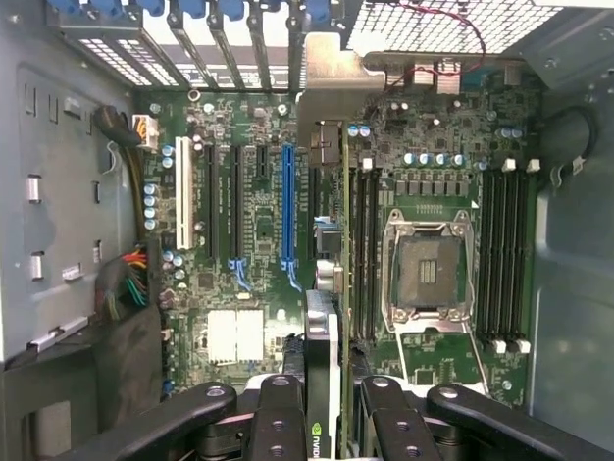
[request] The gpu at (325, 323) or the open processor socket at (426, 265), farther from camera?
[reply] the open processor socket
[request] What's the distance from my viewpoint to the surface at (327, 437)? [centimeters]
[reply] 13 centimeters
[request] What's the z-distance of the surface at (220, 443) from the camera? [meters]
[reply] 0.09 meters
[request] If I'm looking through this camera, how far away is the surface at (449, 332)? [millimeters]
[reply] 319 millimeters
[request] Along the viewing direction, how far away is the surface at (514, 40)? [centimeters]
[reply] 25 centimeters
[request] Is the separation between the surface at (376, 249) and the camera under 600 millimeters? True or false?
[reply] true
